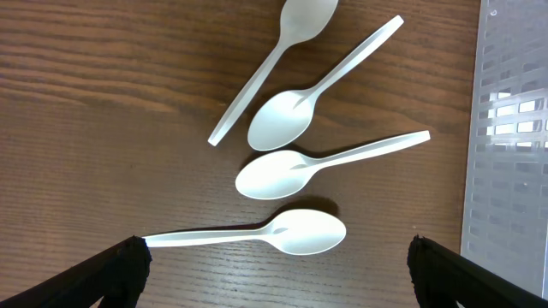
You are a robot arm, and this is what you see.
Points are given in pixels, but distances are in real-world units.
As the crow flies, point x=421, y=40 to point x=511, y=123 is 9.7 centimeters.
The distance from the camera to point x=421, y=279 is 8.7 centimeters.
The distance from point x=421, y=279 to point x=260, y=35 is 20.9 centimeters.
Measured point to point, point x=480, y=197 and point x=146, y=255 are 24.0 centimeters apart.
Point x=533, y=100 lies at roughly 17.6 centimeters from the camera.
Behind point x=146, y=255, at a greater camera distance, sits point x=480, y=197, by 12.1 centimeters.
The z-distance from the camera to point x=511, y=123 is 19.3 centimeters.
